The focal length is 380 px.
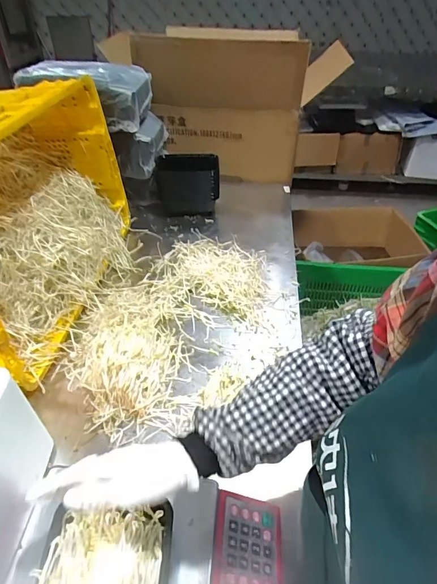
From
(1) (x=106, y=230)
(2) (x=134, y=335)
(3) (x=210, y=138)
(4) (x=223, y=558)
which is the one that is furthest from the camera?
(3) (x=210, y=138)

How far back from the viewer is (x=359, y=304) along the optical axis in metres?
1.50

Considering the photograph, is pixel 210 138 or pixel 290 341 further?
pixel 210 138

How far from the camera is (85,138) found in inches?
38.21

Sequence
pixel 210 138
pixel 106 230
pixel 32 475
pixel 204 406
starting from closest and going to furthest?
pixel 32 475 < pixel 204 406 < pixel 106 230 < pixel 210 138

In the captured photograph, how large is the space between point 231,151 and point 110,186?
0.55 meters

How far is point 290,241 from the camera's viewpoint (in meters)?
1.12

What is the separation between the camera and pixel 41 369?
725mm

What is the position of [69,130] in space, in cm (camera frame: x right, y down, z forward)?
(-38.7, -41.9, 97.5)

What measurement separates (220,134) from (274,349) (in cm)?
91.3

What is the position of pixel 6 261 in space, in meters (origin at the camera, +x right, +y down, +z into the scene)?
(-0.418, -0.060, 0.741)

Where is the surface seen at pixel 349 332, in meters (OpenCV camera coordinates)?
(0.133, 0.041, 0.381)

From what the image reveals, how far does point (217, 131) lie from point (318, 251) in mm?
909

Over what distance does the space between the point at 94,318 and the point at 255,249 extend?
0.47 metres

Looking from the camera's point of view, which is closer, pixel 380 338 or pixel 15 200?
pixel 380 338

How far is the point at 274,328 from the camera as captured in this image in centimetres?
83.1

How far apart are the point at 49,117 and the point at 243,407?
911mm

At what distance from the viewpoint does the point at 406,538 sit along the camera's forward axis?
20.9 cm

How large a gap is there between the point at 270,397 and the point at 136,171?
0.99 metres

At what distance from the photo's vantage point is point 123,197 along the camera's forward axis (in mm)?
1106

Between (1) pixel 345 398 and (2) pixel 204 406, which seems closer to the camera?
(1) pixel 345 398

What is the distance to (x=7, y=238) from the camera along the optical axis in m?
0.75

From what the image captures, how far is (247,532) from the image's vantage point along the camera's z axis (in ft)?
1.59
